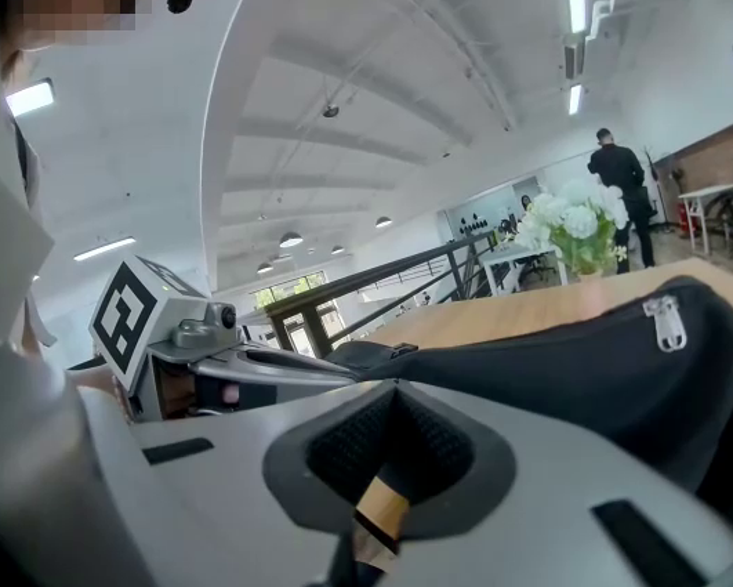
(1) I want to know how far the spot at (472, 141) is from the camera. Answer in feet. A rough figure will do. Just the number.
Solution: 14
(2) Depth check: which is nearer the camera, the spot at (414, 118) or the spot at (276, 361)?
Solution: spot at (276, 361)
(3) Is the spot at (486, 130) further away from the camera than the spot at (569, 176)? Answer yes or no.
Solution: yes
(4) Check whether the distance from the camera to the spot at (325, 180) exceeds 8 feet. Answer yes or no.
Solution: yes
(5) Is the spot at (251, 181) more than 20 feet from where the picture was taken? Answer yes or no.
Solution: no
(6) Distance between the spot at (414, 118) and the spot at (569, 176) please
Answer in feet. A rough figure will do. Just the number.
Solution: 12
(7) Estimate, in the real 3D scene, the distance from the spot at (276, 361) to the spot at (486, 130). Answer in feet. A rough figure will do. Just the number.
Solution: 21
